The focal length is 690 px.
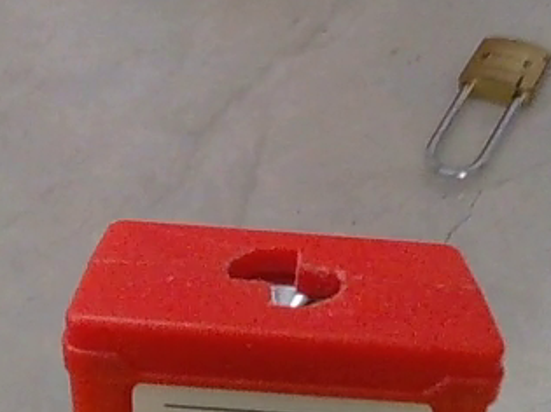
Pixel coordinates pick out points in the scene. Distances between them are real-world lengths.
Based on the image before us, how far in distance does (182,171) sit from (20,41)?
0.155m

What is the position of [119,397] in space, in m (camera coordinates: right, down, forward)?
(-0.014, 0.017, 0.060)

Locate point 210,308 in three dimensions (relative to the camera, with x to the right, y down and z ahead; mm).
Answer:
(-6, 9, 61)

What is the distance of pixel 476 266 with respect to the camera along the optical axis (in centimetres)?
24.3

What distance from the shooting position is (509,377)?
8.52 inches

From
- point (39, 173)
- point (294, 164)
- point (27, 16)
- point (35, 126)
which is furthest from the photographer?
point (27, 16)

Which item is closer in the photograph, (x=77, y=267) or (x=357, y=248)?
(x=357, y=248)

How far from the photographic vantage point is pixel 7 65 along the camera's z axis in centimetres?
37.3

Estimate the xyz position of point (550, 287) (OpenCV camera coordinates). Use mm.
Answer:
(93, 28, 233)

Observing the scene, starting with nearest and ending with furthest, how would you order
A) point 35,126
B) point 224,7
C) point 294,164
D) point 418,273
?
1. point 418,273
2. point 294,164
3. point 35,126
4. point 224,7

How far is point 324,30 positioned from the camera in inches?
13.32

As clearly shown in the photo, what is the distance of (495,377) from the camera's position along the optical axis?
5.9cm

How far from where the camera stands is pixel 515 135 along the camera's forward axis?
277mm

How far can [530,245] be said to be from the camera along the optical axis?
245 millimetres

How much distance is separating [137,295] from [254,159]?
0.770ft

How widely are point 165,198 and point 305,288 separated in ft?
0.753

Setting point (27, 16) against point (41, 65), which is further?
point (27, 16)

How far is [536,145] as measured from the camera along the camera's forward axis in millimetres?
271

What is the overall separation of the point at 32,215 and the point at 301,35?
6.02 inches

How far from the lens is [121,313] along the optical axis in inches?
2.34

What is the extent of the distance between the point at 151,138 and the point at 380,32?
0.118 m

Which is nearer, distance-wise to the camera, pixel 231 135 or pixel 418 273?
pixel 418 273

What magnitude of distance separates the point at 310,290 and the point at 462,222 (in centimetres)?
19.9
